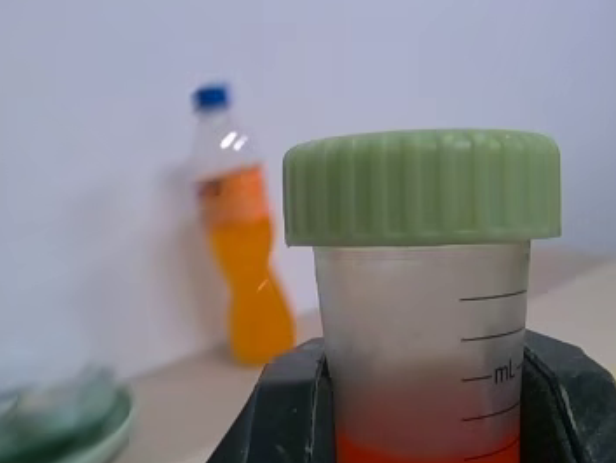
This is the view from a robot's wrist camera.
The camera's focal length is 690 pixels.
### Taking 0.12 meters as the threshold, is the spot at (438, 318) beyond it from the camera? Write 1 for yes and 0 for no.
0

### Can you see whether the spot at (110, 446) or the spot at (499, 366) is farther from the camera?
the spot at (110, 446)

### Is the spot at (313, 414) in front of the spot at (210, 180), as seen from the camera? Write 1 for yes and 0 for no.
1

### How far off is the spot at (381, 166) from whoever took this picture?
0.071 meters

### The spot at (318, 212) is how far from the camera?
0.076 meters

